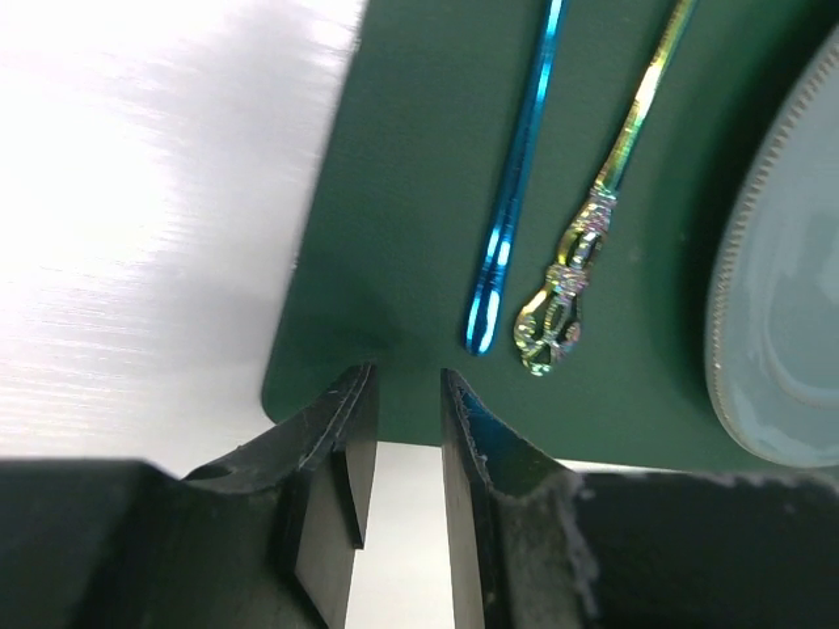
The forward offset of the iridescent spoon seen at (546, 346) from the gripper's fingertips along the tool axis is 2.5cm.
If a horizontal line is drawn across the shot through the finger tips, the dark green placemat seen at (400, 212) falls above it.
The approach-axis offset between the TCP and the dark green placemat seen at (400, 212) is 3.4cm.
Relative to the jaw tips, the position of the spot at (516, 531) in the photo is lower.
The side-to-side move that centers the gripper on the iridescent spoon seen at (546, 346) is 4.6cm right.
